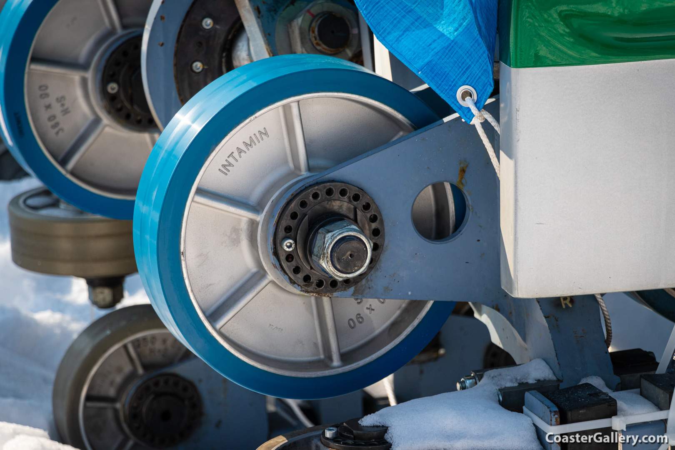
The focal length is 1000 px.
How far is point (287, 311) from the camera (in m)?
1.118
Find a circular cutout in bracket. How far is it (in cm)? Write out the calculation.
Pixel: (439, 211)
Opposite edges: (426, 239), (452, 183)
Span in the image = √((452 − 426)² + (239 − 183)²) = 62 px
Real span ≈ 7.0 cm
Distance = focal length × real span / span in the image = 1000 × 7.0 / 62 = 112.9 cm
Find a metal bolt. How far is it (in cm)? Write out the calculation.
Pixel: (342, 249)
Opposite edges: (316, 233), (367, 267)
Span in the image = √((367 − 316)² + (267 − 233)²) = 61 px
Real span ≈ 6.2 cm
Distance = focal length × real span / span in the image = 1000 × 6.2 / 61 = 101.6 cm
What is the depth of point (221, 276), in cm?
107.4
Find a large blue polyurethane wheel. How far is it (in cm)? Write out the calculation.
Pixel: (236, 222)
Opposite edges: (258, 63), (282, 395)
Span in the image = √((282 − 258)² + (395 − 63)²) = 333 px
Real span ≈ 35.5 cm
Distance = focal length × real span / span in the image = 1000 × 35.5 / 333 = 106.6 cm
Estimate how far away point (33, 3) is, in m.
1.477
